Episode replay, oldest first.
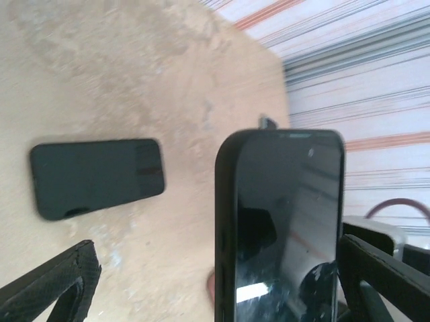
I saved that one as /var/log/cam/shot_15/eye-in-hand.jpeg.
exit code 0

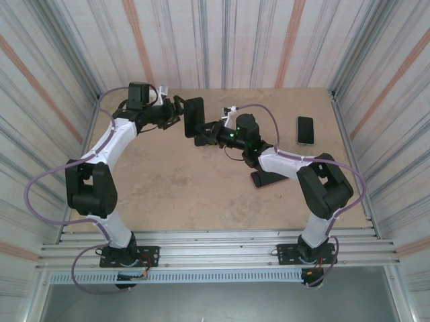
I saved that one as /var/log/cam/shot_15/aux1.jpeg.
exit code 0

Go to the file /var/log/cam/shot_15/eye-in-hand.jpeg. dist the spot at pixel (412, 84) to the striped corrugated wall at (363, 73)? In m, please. about 0.115 meters
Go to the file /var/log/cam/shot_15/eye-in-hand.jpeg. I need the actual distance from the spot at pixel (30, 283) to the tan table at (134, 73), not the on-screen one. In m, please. about 0.315 meters
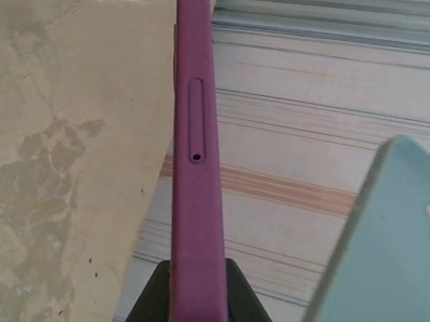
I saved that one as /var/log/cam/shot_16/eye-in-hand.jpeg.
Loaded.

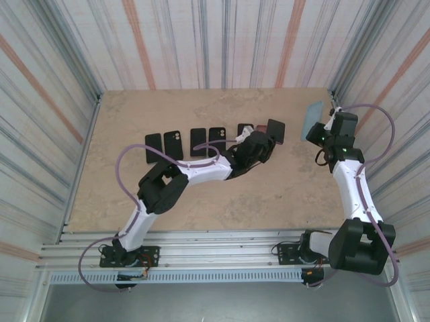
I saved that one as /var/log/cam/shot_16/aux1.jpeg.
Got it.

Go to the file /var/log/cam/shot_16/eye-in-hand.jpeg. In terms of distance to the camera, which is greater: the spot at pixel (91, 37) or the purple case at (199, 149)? the spot at pixel (91, 37)
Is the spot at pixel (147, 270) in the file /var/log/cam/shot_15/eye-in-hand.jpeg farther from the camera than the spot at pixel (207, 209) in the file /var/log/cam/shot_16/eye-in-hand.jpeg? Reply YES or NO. YES
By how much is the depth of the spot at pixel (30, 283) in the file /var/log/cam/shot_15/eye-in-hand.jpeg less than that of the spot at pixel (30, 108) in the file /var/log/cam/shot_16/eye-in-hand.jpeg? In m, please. 0.175 meters
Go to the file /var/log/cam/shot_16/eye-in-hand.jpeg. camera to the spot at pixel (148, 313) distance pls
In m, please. about 0.071 meters
